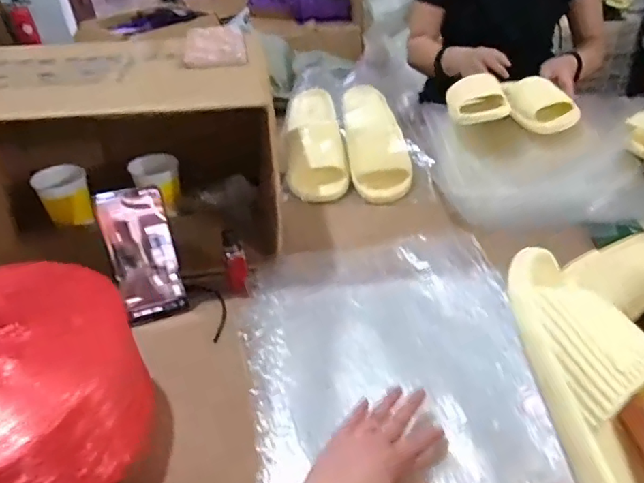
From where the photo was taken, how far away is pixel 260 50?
81.5cm

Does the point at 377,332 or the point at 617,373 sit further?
the point at 377,332

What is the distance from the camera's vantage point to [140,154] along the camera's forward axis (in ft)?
2.910

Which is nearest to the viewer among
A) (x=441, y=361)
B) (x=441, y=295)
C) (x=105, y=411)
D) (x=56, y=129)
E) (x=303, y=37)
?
(x=105, y=411)

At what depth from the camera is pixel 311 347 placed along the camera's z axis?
62.5 centimetres

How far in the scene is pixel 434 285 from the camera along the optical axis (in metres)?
0.703

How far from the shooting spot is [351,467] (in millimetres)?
457

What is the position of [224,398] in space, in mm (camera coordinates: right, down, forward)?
(-102, 166, 593)

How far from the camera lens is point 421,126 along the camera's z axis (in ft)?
3.753

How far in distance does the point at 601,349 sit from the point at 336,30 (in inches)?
88.73

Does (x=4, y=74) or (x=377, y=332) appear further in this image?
(x=4, y=74)

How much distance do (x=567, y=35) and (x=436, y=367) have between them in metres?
1.095

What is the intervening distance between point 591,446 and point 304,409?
305mm

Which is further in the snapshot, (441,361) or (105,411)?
(441,361)

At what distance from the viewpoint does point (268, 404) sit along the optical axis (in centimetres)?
56.2

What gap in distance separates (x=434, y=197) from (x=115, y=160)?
1.671 feet

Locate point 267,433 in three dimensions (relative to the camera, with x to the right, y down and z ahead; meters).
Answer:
(-0.052, 0.187, 0.539)

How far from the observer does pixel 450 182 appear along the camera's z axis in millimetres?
909

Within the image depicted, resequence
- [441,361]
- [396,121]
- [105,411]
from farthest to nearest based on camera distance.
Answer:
[396,121]
[441,361]
[105,411]

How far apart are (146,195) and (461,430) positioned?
447mm

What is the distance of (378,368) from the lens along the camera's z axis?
61.0 cm

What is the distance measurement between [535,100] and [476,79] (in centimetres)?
12.3

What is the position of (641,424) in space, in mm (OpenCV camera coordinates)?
(227, 130, 368)
